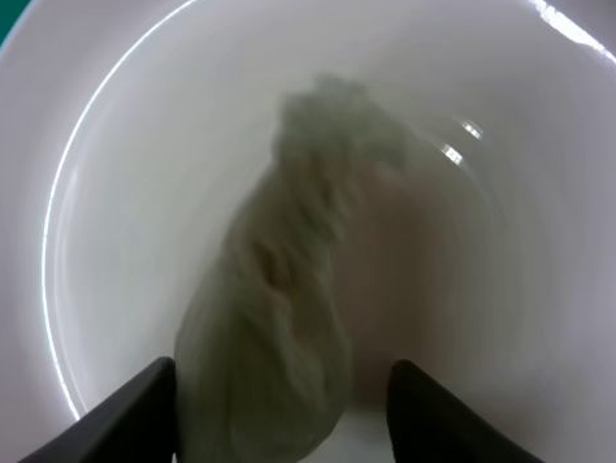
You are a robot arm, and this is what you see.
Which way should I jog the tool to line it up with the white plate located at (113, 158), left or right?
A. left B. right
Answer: A. left
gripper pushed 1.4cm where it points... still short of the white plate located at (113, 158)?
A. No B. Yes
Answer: B. Yes
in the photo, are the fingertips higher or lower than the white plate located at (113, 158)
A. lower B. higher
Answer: A. lower
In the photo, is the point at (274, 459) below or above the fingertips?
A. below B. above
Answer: A. below
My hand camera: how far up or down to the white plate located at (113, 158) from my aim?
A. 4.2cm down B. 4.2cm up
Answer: B. 4.2cm up
